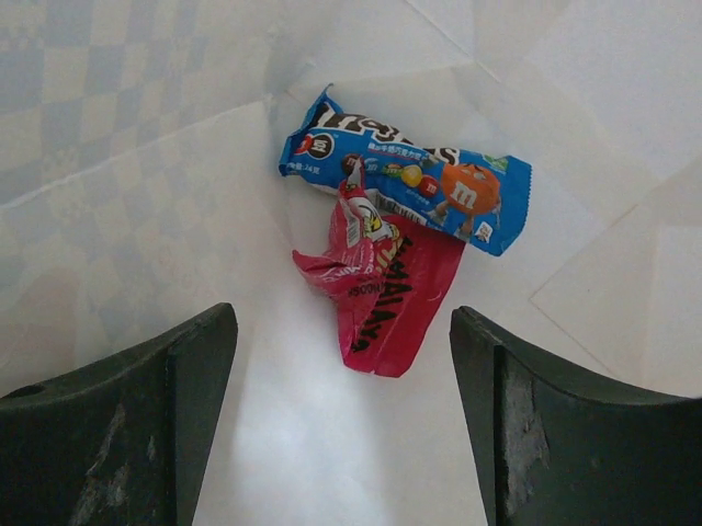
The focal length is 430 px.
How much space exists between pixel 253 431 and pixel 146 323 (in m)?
0.06

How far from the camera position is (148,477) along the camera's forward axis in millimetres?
87

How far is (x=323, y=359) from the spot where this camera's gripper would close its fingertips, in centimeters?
5.2

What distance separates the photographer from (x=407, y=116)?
0.26 m

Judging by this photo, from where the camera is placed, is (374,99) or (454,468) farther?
(374,99)

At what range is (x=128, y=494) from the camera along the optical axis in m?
0.08

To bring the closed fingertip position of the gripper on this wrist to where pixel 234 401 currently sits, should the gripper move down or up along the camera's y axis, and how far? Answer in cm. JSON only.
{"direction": "down", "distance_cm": 4.0}

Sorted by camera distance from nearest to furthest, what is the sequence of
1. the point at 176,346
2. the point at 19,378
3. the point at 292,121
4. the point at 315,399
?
1. the point at 176,346
2. the point at 19,378
3. the point at 315,399
4. the point at 292,121

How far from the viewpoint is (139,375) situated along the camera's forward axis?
0.09 m

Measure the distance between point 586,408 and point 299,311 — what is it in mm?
147

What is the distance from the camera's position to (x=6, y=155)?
6.59 inches

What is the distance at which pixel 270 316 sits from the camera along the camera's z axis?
0.19m

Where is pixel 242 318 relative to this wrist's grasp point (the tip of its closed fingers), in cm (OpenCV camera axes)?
(-4.7, 0.8, 3.6)

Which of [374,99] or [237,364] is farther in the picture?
[374,99]

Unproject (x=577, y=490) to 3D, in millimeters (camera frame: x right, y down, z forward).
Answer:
(34, 36, 66)

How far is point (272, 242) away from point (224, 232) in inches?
0.87

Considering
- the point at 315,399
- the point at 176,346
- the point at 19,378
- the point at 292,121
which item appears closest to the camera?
the point at 176,346

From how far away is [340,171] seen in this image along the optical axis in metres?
0.20

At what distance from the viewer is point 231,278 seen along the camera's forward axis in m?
0.19

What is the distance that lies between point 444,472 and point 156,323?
0.463 ft

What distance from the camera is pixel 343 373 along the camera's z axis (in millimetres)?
193

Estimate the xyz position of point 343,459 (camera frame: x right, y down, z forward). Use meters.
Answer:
(-0.006, 0.084, 0.180)

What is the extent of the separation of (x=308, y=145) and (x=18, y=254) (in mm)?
125

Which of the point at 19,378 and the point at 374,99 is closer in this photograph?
the point at 19,378

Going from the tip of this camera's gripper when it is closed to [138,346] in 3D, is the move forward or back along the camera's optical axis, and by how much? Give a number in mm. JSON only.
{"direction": "back", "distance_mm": 46}

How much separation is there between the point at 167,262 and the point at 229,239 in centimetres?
2.8

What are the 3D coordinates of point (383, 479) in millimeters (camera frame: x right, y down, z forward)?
(10, 94, 183)
